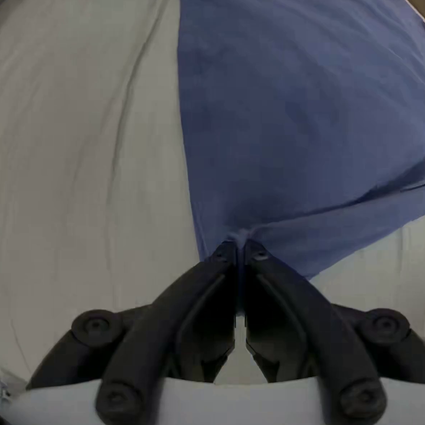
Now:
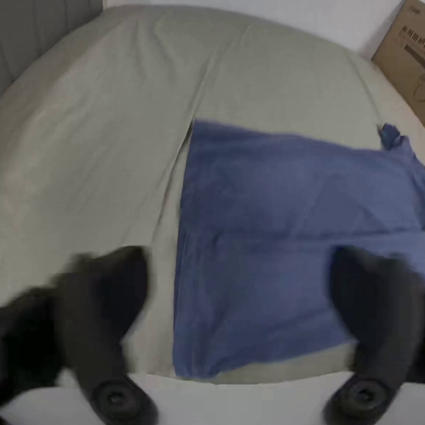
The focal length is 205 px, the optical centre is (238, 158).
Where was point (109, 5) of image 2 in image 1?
out of view
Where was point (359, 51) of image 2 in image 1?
out of view
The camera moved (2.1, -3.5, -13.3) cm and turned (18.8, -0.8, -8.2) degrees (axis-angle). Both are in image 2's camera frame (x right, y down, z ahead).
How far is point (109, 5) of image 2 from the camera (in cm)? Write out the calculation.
Same point in image 1: out of view, so can't triangulate
Depth by eye ≈ 70.1 cm
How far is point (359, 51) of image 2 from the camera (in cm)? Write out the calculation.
Same point in image 1: out of view, so can't triangulate
Depth by eye ≈ 97.0 cm
